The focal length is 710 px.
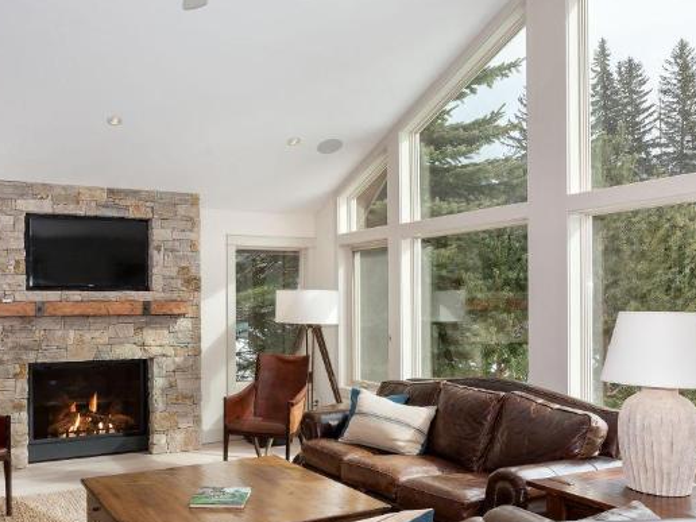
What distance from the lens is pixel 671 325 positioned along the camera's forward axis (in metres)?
2.79

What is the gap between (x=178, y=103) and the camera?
508cm

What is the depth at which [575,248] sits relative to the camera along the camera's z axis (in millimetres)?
4616

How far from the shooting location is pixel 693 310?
13.4 feet

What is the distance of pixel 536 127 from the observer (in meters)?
4.82

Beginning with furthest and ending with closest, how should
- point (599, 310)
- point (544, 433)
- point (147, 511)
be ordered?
point (599, 310) > point (544, 433) > point (147, 511)

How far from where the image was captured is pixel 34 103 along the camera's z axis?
467 centimetres

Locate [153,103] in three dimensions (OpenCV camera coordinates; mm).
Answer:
(-1412, -1132, 5009)

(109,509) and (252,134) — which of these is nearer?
(109,509)

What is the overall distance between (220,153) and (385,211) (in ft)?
5.23

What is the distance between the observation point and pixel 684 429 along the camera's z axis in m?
2.78

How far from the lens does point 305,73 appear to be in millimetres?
5097

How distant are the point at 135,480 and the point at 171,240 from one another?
10.1 ft

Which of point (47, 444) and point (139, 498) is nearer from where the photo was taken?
point (139, 498)

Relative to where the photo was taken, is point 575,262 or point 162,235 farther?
point 162,235

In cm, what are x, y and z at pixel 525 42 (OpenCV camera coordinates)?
(117, -146, 503)

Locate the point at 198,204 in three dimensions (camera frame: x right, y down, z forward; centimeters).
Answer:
(-139, -52, 641)

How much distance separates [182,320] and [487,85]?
322 centimetres

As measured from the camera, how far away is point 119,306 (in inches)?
229

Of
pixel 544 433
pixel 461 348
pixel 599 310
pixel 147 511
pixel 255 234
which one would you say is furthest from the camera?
pixel 255 234

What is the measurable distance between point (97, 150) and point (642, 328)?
4.17 metres

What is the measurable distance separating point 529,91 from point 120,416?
4245 mm

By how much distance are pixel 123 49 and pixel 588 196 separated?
3.01 metres
